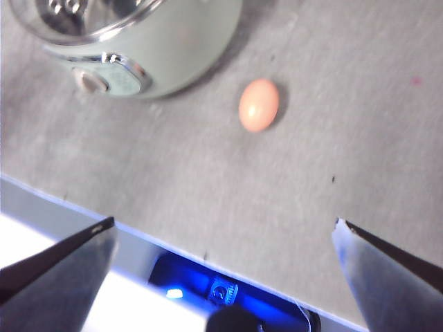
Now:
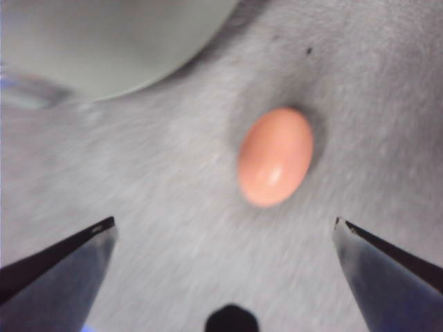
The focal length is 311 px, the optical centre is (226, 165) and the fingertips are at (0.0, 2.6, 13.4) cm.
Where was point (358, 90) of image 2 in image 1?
[300, 71]
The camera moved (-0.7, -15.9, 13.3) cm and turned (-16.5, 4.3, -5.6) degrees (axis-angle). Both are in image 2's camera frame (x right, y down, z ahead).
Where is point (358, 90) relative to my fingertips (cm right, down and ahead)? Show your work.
Same point in image 1: (300, 71)
Lens distortion: small
With the camera's turn undone = (300, 71) rotated by (16.5, -4.3, 5.6) degrees = (299, -28)
Disparity in y = -28 - 90 = -118 px
Pixels from centre = -28 - 165 = -193 px
Depth = (focal length · move down - pixels from centre · move ahead) / disparity = (311 · (-15.9) - (-193) · 13.3) / (-118) = (-4944.9 - (-2566.9)) / (-118) = -2378 / (-118) = 20.2 cm
Right of the camera = (x - centre x) · depth / focal length = (358 - 226) · 20.2 / 311 = 8.6 cm
Down from the camera = (y - centre y) · depth / focal length = (90 - 165) · 20.2 / 311 = -4.9 cm
From the fingertips = (right, down, depth) - fingertips = (8.6, -4.9, 20.2) - (0.0, 2.6, 13.4) = (8.6, -7.5, 6.8) cm
Between the fingers? no
